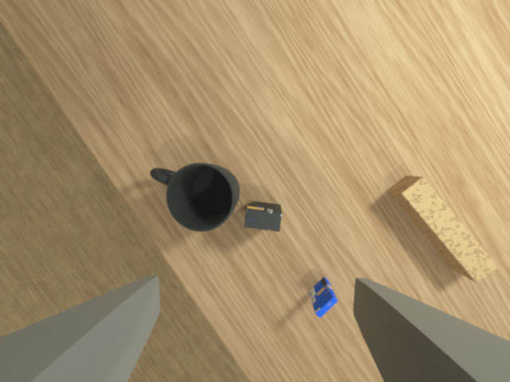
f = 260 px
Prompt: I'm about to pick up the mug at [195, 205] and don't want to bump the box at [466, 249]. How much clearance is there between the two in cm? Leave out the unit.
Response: 19

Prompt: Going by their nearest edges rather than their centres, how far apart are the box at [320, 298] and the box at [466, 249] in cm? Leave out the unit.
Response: 13

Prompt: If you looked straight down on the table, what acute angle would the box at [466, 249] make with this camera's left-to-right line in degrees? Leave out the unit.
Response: 49

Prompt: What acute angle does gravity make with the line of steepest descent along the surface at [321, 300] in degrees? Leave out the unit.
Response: 0

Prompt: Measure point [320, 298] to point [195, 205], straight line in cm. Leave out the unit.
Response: 19

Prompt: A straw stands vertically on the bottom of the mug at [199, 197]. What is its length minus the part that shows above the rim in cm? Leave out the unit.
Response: 7

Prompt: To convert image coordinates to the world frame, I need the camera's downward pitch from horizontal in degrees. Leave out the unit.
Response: 83

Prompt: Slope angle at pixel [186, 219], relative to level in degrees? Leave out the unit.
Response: 89

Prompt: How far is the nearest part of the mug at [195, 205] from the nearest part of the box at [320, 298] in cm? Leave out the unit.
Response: 15

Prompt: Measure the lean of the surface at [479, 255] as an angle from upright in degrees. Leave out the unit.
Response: 90

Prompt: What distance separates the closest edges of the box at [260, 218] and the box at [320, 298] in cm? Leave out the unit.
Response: 10

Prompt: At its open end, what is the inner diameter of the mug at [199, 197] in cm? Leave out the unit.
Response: 7

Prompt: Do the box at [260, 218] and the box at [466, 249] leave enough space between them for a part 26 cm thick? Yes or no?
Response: no

